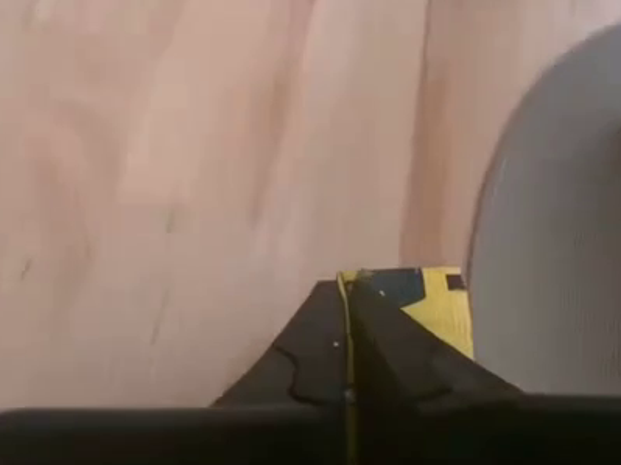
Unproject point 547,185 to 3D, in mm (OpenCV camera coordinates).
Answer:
(88, -17, 191)

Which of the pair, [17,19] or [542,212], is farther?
[542,212]

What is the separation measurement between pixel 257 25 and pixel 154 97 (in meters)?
0.05

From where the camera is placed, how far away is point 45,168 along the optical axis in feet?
0.49

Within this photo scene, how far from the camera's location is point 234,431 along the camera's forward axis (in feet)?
0.12

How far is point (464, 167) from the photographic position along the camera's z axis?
185mm

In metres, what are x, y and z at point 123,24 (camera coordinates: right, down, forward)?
(-0.065, -0.073, 0.172)

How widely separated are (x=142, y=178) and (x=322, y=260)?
0.06 m

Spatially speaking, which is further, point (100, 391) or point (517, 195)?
point (517, 195)

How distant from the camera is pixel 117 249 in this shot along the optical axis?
146 mm

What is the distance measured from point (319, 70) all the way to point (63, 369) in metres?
0.13

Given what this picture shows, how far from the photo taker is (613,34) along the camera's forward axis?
229mm

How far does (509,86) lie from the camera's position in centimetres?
20.4

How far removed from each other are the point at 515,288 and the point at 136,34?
156 millimetres

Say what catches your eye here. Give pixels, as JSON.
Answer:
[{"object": "flat yellow tea sachet", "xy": [424, 296]}]

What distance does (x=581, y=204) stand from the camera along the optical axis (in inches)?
7.54

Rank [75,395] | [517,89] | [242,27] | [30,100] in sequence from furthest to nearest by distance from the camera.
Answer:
[517,89] > [242,27] > [30,100] > [75,395]

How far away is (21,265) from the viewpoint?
13.8 centimetres
